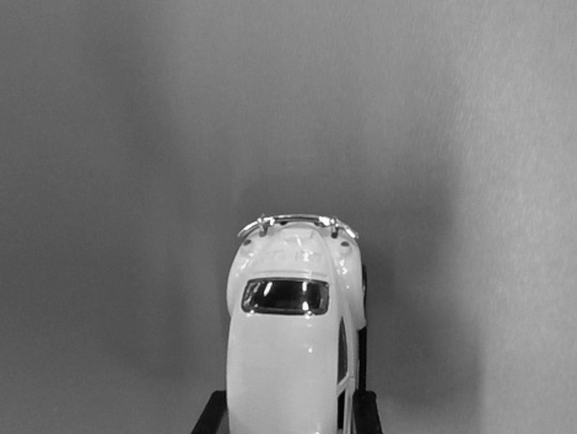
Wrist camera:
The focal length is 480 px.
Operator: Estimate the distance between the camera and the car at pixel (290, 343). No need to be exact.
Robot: approx. 13 centimetres
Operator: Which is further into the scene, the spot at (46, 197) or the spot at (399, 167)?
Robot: the spot at (46, 197)
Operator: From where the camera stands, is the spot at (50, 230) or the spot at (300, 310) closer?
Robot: the spot at (300, 310)
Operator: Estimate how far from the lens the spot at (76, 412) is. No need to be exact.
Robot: approx. 20 centimetres
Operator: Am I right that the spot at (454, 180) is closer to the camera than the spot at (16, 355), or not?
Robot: yes
